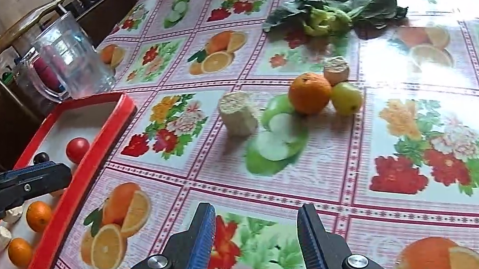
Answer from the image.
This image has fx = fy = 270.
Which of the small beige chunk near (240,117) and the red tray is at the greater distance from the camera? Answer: red tray
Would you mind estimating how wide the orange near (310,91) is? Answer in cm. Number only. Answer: 3.5
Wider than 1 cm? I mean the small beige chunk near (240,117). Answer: Yes
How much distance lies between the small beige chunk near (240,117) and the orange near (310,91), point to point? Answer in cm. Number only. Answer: 5.9
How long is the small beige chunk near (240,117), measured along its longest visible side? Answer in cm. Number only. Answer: 3.9
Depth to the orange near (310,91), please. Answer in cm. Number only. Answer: 20.7
